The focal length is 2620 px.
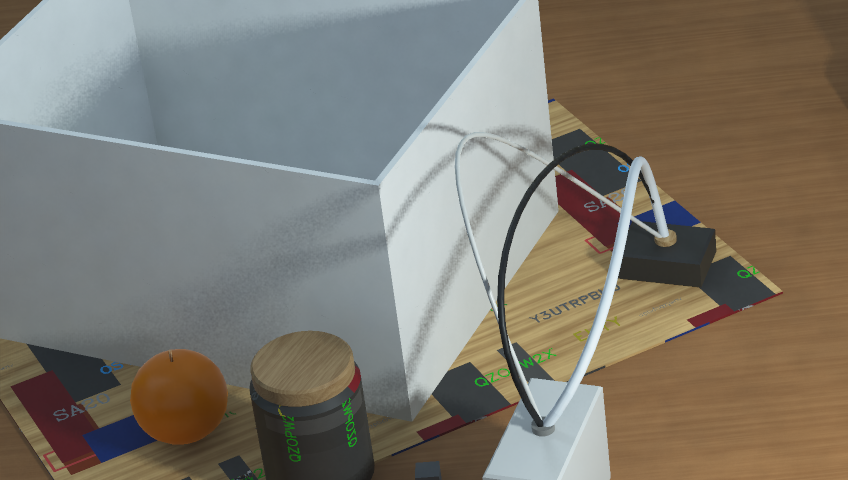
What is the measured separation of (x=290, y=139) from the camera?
2322 millimetres

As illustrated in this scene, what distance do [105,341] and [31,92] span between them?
227mm

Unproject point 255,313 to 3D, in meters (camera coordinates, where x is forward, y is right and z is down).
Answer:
(2.034, -0.131, 0.057)

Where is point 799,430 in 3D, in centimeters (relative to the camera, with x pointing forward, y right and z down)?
(197.1, 28.3, 14.3)

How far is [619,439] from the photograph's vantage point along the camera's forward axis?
1.986 metres

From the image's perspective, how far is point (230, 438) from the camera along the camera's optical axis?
2035mm

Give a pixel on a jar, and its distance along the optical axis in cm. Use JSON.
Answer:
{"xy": [310, 409], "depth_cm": 189.9}

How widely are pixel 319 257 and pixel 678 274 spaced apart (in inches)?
12.86

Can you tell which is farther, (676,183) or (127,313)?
(676,183)

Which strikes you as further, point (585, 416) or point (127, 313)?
point (127, 313)

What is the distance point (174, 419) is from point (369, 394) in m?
0.153

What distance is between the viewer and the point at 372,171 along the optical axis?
230.2 cm

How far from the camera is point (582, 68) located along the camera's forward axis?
96.03 inches

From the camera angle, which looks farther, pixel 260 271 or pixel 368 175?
pixel 368 175

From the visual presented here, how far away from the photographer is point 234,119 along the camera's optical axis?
2337mm

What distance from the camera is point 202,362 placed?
6.606 ft

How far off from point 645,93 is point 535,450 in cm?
62.9

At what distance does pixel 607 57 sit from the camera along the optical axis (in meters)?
2.451
